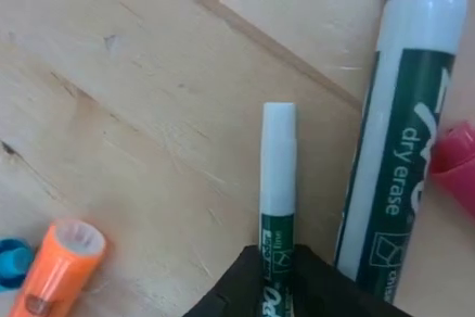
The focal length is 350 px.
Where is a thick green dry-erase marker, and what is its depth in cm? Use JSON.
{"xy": [398, 141], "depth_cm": 7.5}
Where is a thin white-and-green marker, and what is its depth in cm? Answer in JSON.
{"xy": [275, 163], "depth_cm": 9.1}
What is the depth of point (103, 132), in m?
0.10
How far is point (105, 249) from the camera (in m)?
0.12
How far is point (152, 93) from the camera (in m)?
0.10
